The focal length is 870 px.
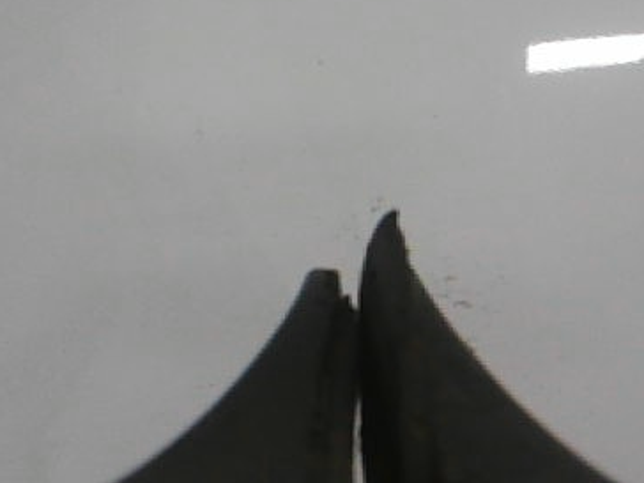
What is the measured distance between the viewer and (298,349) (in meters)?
0.102

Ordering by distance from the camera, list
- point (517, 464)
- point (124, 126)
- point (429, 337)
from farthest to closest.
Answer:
point (124, 126), point (429, 337), point (517, 464)

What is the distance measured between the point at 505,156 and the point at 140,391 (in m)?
0.173

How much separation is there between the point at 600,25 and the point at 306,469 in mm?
280

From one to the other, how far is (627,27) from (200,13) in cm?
16.5

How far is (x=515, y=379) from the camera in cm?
34.0

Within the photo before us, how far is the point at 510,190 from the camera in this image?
33.0 cm

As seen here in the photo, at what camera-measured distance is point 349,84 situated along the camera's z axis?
0.334 metres

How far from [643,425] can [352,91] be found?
167 mm

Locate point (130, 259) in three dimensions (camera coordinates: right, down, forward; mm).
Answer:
(-77, 7, 357)

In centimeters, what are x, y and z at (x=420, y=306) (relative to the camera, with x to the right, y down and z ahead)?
(1.2, 0.8, 10.6)

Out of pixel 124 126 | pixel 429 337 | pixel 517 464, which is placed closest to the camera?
pixel 517 464

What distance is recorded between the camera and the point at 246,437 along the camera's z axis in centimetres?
8.2

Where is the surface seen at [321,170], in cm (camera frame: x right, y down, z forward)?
(0.0, -2.8, 34.1)

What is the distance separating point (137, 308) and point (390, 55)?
14.3 cm

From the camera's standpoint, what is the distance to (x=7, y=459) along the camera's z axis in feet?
1.231

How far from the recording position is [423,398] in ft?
0.286

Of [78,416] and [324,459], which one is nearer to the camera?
[324,459]

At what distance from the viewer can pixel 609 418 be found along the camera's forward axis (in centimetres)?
33.6

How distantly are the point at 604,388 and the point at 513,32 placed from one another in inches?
5.48

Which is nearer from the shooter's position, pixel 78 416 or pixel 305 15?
pixel 305 15

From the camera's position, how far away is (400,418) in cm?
8.9

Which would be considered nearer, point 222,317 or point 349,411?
point 349,411
